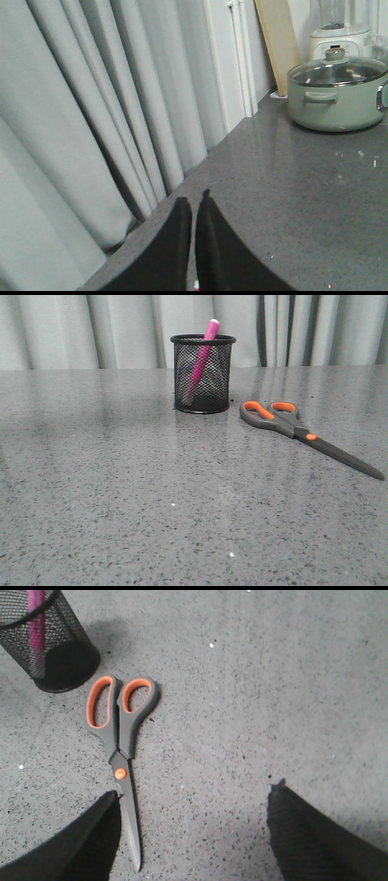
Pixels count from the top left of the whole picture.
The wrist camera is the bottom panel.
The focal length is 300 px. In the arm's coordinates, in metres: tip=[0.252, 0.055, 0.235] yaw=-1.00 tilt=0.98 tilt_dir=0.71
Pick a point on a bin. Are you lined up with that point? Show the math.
Bin: at (61, 657)
Spot straight below the gripper: (233, 866)
Gap right in the image ~ -0.159 m
Gap up in the image ~ 0.207 m
Image right, in the arm's axes = (cos(yaw), sin(yaw)) = (cos(-1.00), sin(-1.00)) = (0.540, -0.841)
Image up, in the arm's axes = (-sin(yaw), cos(yaw)) = (0.841, 0.540)
Move = gap right * image right + gap up * image up = -0.159 * (0.540, -0.841) + 0.207 * (0.841, 0.540) = (0.088, 0.245) m
Target = tip + move = (0.252, 0.055) + (0.088, 0.245) = (0.340, 0.300) m
Distance to move = sqrt(0.088**2 + 0.245**2) = 0.260 m
Lined up (within 0.02 m)? 0.260 >= 0.02, so no
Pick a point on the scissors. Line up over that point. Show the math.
Scissors: at (118, 742)
Spot straight below the gripper: (233, 866)
Gap right in the image ~ -0.097 m
Gap up in the image ~ 0.111 m
Image right, in the arm's axes = (cos(yaw), sin(yaw)) = (cos(-1.00), sin(-1.00)) = (0.540, -0.841)
Image up, in the arm's axes = (-sin(yaw), cos(yaw)) = (0.841, 0.540)
Move = gap right * image right + gap up * image up = -0.097 * (0.540, -0.841) + 0.111 * (0.841, 0.540) = (0.041, 0.142) m
Target = tip + move = (0.252, 0.055) + (0.041, 0.142) = (0.293, 0.197) m
Distance to move = sqrt(0.041**2 + 0.142**2) = 0.148 m
Already lined up (within 0.02 m)? 0.148 >= 0.02, so no
